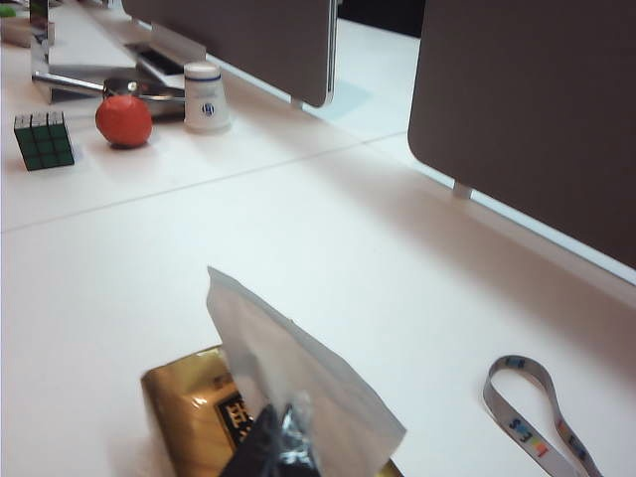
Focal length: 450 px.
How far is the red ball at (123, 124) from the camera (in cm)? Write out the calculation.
True size ~ 6.9 cm
Endpoints: (123, 95), (123, 145)
Size in the image = 145 - 95 = 50 px
Depth = focal length * true size / size in the image = 450 * 6.9 / 50 = 62.1 cm
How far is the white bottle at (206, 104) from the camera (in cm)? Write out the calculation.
True size ~ 10.3 cm
Endpoints: (206, 61), (207, 130)
Size in the image = sqrt((207 - 206)**2 + (130 - 61)**2) = 69 px
Depth = focal length * true size / size in the image = 450 * 10.3 / 69 = 67.2 cm
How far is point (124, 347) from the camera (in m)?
0.355
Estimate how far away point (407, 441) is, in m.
0.299
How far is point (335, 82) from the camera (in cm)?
100.8
